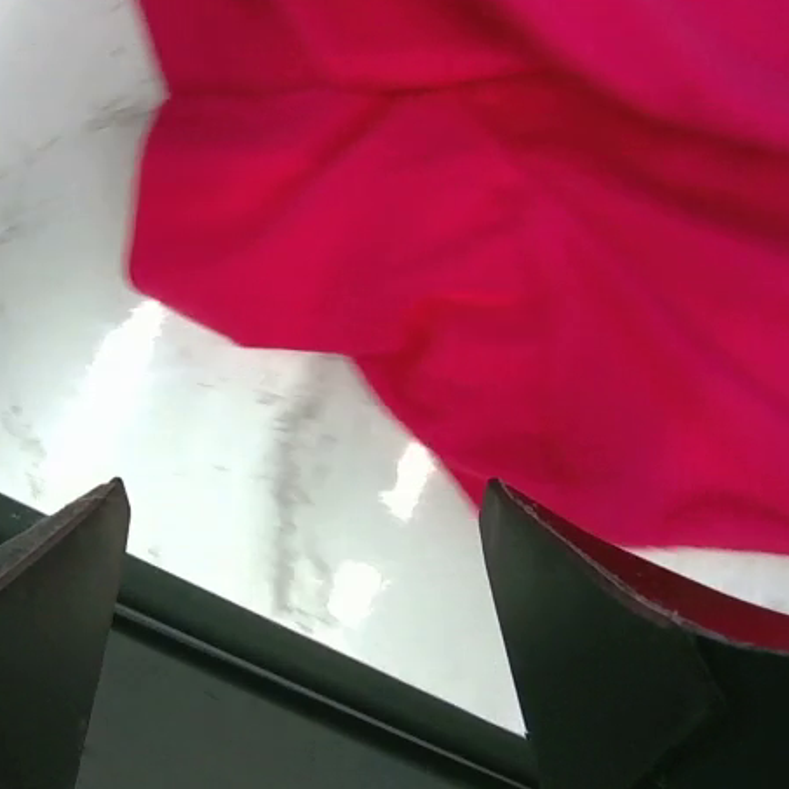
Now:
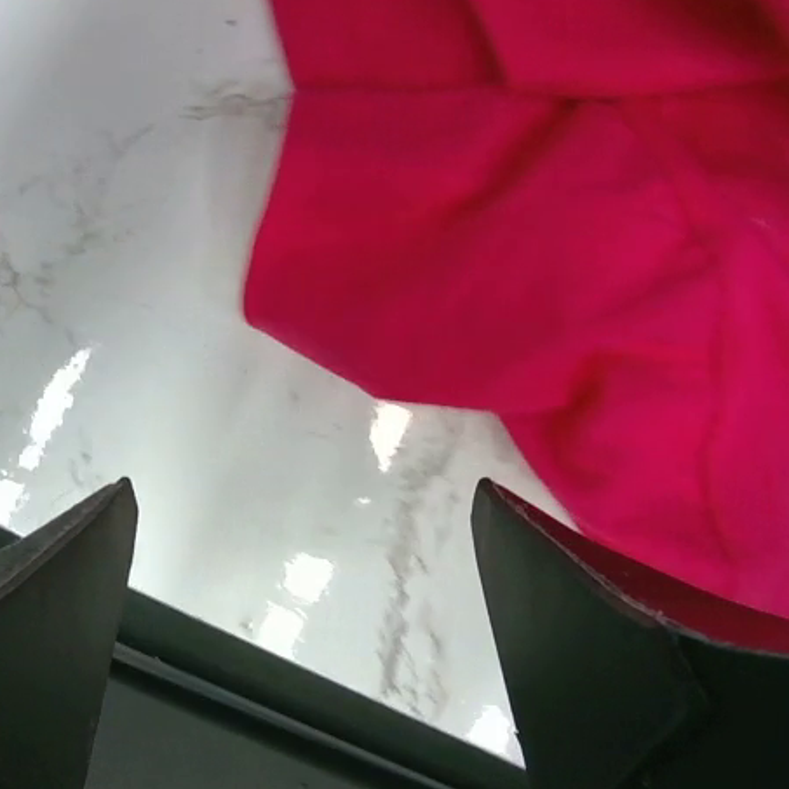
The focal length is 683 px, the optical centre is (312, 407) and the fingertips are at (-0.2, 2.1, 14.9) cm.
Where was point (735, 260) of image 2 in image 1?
[542, 219]
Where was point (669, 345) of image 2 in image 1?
[488, 292]
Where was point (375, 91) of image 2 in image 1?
[228, 95]
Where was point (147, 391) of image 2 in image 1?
[62, 352]
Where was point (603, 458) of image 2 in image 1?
[443, 394]
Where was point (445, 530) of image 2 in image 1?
[324, 466]
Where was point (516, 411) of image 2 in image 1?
[363, 353]
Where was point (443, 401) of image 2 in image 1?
[300, 347]
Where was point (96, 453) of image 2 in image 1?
[24, 406]
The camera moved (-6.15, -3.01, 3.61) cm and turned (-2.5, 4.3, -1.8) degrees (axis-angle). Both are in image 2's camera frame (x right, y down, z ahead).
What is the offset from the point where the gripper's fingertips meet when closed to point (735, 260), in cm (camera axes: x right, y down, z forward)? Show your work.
In image 1: (542, 219)
Lens distortion: small
Without the rotation = (542, 219) rotated by (2.5, -4.3, 1.8) degrees = (495, 198)
Shift in x = 495 - 735 = -240 px
Pixels from centre = 495 - 312 = 183 px
Depth = (focal length × move right - pixels from centre × move ahead) / shift = (683 × (-6.15) - 183 × 3.61) / (-240) = (-4200.45 - 660.63) / (-240) = -4861.08 / (-240) = 20.3 cm
Right of the camera ≈ 12.8 cm
Down from the camera ≈ -4.4 cm
Offset = (right, down, depth) - fingertips = (12.8, -4.4, 20.3) - (-0.2, 2.1, 14.9) = (13.0, -6.5, 5.4) cm
Between the fingers? no
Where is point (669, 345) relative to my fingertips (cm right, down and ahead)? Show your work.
In image 1: (488, 292)
Lens distortion: small
Without the rotation = (488, 292) rotated by (2.5, -4.3, 1.8) degrees = (439, 268)
Shift in x = 439 - 669 = -230 px
Pixels from centre = 439 - 312 = 127 px
Depth = (focal length × move right - pixels from centre × move ahead) / shift = (683 × (-6.15) - 127 × 3.61) / (-230) = (-4200.45 - 458.47) / (-230) = -4658.92 / (-230) = 20.3 cm
Right of the camera = (x - centre x) × depth / focal length = (669 - 312) × 20.3 / 683 = 10.6 cm
Down from the camera = (y - centre y) × depth / focal length = (345 - 407) × 20.3 / 683 = -1.8 cm
Offset = (right, down, depth) - fingertips = (10.6, -1.8, 20.3) - (-0.2, 2.1, 14.9) = (10.8, -3.9, 5.4) cm
Between the fingers? no
